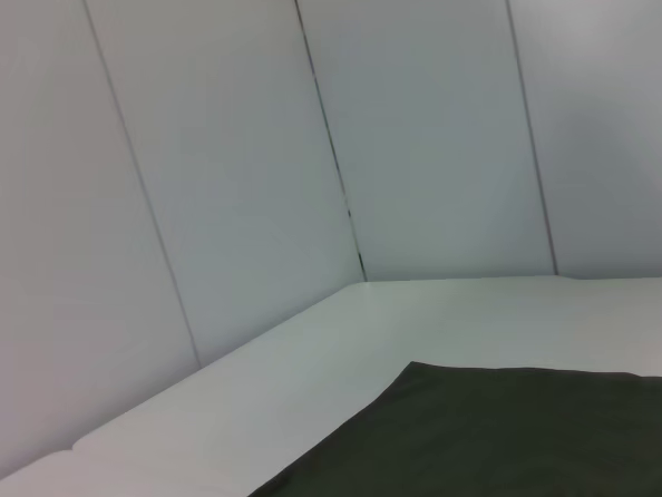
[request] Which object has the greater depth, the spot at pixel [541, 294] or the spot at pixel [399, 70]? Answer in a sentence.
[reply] The spot at pixel [399, 70] is the more distant one.
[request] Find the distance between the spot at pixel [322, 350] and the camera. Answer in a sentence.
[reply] The depth is 93.6 cm.
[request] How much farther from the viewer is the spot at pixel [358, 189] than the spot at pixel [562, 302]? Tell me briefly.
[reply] Looks like 31.8 cm.
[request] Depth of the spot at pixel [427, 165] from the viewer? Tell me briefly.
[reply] Estimated at 108.7 cm.
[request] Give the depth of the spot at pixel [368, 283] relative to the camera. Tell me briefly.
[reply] Depth: 122.0 cm.
